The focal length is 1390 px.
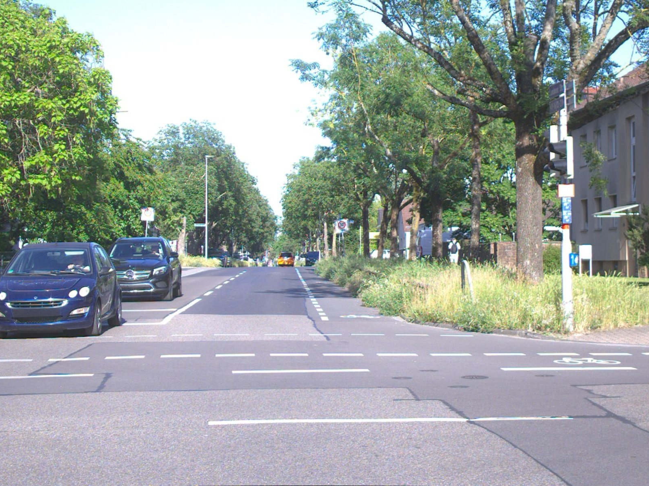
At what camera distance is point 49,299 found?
21.0m

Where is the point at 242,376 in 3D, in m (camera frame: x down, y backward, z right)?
(1.40, -14.73, -0.87)

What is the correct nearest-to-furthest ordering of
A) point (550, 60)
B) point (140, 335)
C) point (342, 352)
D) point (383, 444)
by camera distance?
point (383, 444) < point (342, 352) < point (140, 335) < point (550, 60)

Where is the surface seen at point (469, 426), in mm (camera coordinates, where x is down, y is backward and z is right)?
(1451, -11086, 1157)

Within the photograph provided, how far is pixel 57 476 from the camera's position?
8646 mm

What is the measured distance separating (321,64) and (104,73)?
7.06 metres

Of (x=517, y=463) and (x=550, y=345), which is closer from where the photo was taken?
(x=517, y=463)

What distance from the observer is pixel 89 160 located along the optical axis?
143ft

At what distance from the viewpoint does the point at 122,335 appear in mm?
20727

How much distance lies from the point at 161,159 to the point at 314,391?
194 ft

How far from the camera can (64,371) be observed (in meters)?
15.5

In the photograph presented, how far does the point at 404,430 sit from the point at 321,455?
1339 millimetres

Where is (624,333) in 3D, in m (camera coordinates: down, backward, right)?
(1.36, -21.16, 4.55)

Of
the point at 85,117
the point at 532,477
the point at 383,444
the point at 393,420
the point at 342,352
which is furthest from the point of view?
the point at 85,117

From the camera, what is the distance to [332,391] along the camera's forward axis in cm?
1324

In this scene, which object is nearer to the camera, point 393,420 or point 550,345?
point 393,420

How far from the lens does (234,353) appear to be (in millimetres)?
17455

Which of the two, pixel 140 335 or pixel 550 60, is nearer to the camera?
pixel 140 335

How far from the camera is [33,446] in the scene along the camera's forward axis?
9.90 metres

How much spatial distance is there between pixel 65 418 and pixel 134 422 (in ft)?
2.12

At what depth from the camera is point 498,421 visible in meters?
11.3

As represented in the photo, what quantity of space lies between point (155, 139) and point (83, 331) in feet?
169

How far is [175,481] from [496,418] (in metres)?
3.80
